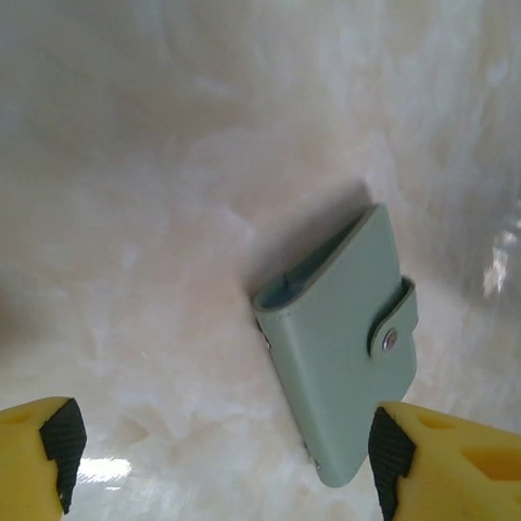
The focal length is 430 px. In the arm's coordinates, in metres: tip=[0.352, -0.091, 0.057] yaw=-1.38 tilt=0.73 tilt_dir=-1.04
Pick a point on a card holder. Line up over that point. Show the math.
Card holder: pixel (343, 347)
Where the gripper would land: (129, 352)
Error right in the image ≈ 0.083 m
Error up in the image ≈ -0.016 m
Image right, in the arm's axes = (cos(yaw), sin(yaw)) = (cos(-1.38), sin(-1.38)) = (0.190, -0.982)
Image up, in the arm's axes = (-sin(yaw), cos(yaw)) = (0.982, 0.190)
Move = error right × image right + error up × image up = 0.083 × (0.190, -0.982) + (-0.016) × (0.982, 0.190) = (0.000, -0.085) m
Target = tip + move = (0.352, -0.091) + (0.000, -0.085) = (0.352, -0.176) m
Length of the move = √(0.000² + (-0.085)²) = 0.085 m
Lined up before moving (within 0.02 m)? 0.085 ≥ 0.02, so no
